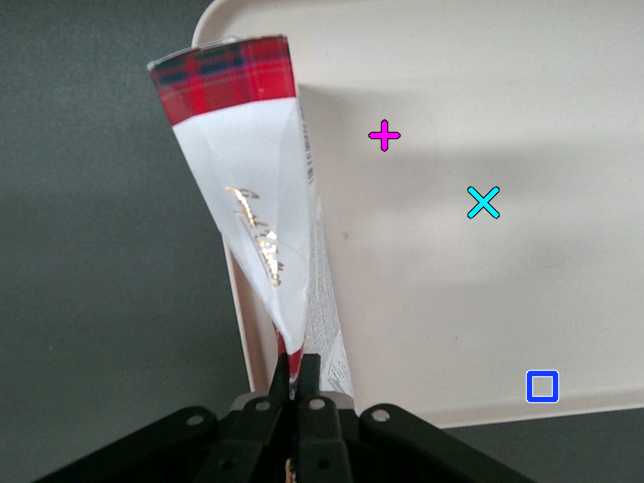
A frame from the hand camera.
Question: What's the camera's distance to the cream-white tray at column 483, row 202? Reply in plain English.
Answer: About 22.7cm from the camera.

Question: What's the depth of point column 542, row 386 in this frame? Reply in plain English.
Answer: The camera is 26.6cm from point column 542, row 386.

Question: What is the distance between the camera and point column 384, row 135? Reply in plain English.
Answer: About 21.4cm from the camera.

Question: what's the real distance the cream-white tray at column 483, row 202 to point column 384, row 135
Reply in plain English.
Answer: About 7.0cm.

